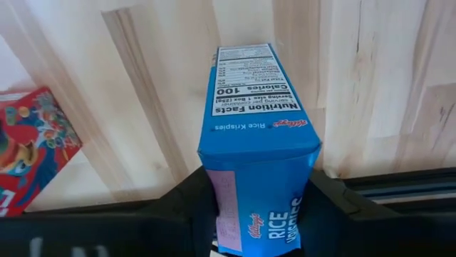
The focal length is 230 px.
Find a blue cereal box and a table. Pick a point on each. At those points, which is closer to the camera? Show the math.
Blue cereal box: pixel (258, 154), depth ~ 7.2 cm
Table: pixel (370, 78), depth ~ 17.8 cm
Depths: 7.2 < 17.8
Answer: blue cereal box
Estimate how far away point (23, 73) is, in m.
0.174
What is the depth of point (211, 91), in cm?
10.4
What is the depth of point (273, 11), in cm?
15.1
